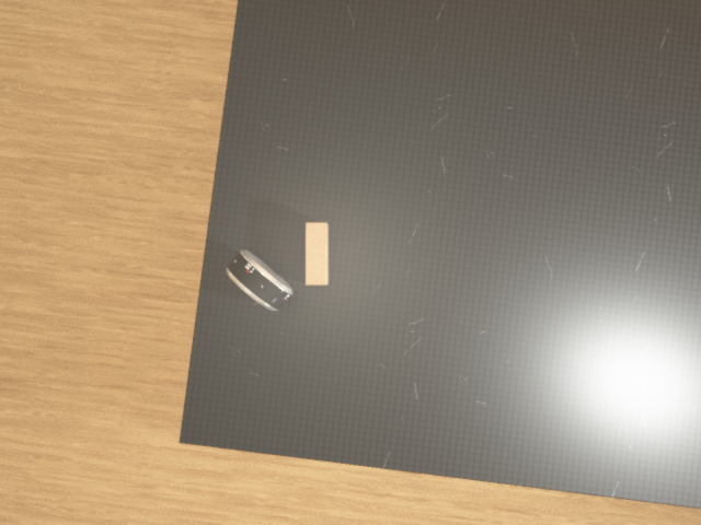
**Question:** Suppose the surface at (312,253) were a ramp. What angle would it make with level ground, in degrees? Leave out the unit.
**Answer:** 0

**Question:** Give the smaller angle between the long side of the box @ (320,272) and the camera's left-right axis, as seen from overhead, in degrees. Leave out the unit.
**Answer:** 90

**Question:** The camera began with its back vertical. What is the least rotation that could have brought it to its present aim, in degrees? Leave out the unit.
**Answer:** 88

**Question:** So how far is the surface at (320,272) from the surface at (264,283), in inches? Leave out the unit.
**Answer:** 3

